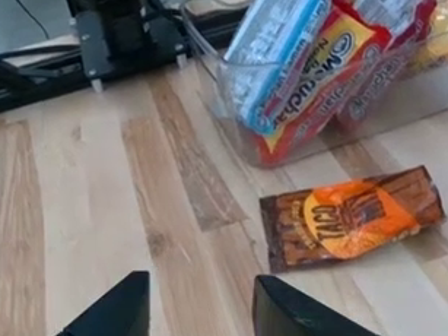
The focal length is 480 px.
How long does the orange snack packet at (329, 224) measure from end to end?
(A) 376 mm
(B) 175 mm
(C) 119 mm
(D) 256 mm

C

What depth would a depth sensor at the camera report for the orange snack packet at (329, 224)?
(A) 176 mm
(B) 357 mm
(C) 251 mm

B

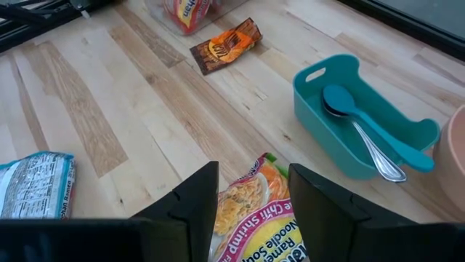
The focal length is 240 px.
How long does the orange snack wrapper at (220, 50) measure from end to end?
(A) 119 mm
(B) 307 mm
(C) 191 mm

A

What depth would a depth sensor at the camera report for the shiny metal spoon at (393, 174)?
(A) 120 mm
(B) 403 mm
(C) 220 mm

C

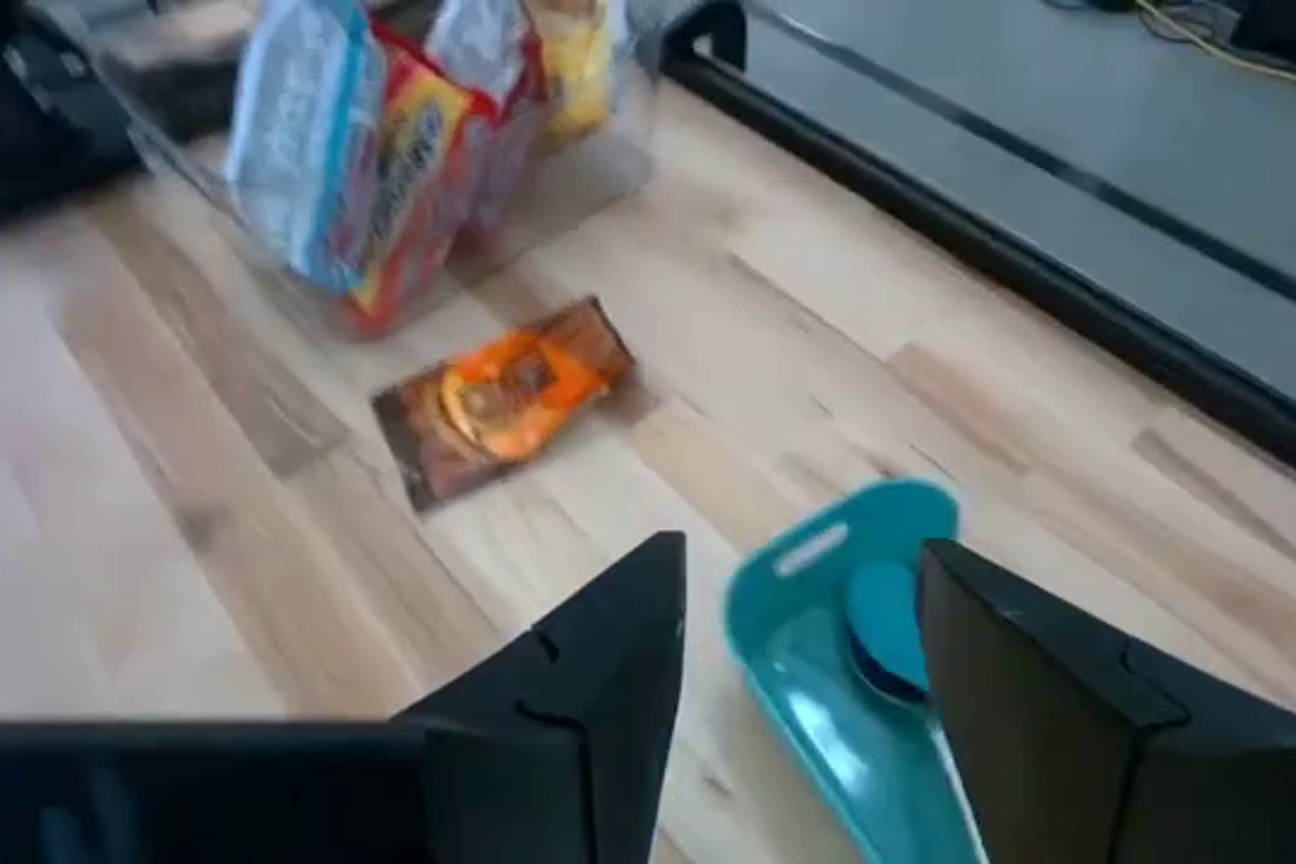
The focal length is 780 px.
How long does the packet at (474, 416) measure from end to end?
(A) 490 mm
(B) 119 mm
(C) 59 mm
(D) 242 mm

B

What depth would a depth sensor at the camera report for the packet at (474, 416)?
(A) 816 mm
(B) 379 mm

B

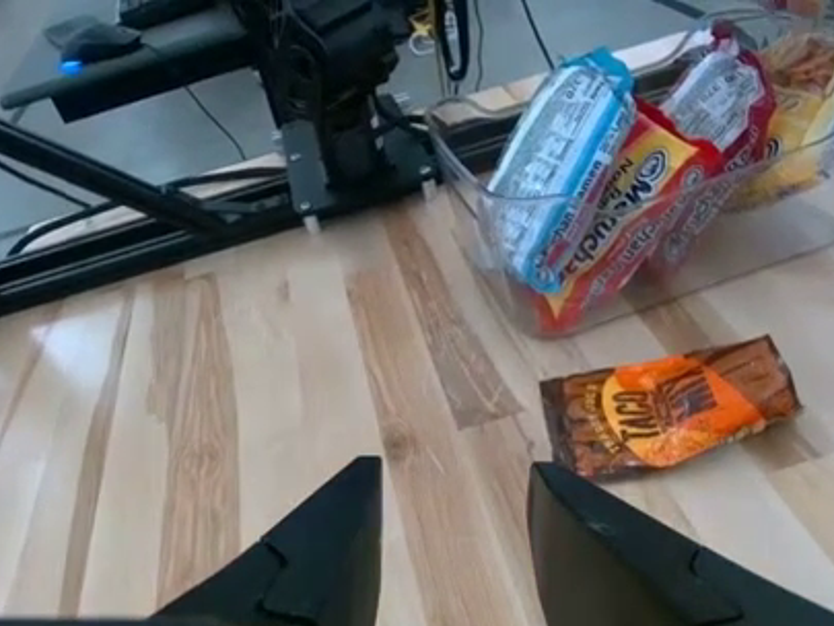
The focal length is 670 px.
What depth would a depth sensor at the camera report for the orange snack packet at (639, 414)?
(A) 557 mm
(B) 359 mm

B

